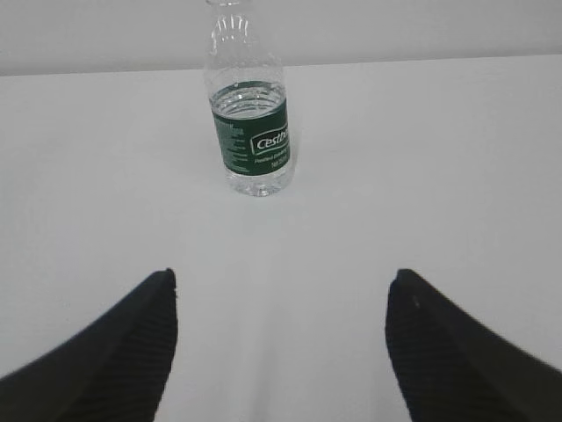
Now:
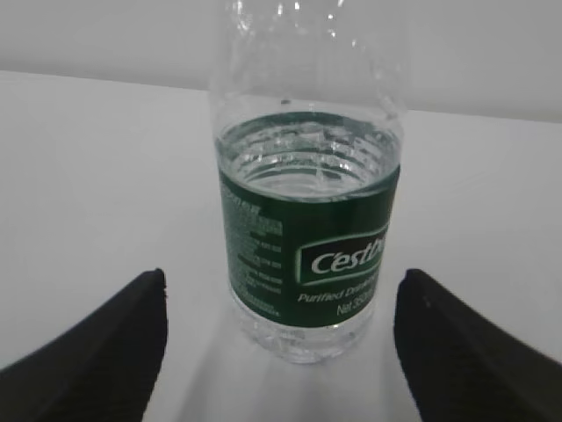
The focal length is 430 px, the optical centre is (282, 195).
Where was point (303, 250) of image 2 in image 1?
[252, 139]
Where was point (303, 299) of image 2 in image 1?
[257, 161]
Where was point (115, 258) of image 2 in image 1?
[160, 171]
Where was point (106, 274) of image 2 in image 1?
[159, 178]
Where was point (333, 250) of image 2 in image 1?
[264, 137]
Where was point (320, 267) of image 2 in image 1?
[260, 146]
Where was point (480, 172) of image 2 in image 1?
[354, 96]
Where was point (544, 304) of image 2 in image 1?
[373, 155]
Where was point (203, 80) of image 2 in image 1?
[174, 59]
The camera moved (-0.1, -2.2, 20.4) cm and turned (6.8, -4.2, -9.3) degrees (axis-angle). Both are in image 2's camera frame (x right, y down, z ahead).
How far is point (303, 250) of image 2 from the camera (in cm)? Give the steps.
Match in image 1: (252, 139)
Lens distortion: small
Without the rotation = (252, 139) rotated by (-6.8, 4.2, 9.3) degrees = (289, 189)
Disparity in y = 189 - 250 = -61 px
Pixels from centre = 189 - 195 = -6 px
Depth = (focal length * move down - pixels from centre * move ahead) / disparity = (430 * (-2.2) - (-6) * 20.4) / (-61) = (-946 - (-122.4)) / (-61) = -823.6 / (-61) = 13.5 cm
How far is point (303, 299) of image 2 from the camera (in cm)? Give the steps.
Match in image 1: (257, 161)
Lens distortion: small
Without the rotation = (257, 161) rotated by (-6.8, 4.2, 9.3) degrees = (290, 211)
Disparity in y = 211 - 299 = -88 px
Pixels from centre = 211 - 195 = 16 px
Depth = (focal length * move down - pixels from centre * move ahead) / disparity = (430 * (-2.2) - 16 * 20.4) / (-88) = (-946 - 326.4) / (-88) = -1272.4 / (-88) = 14.5 cm
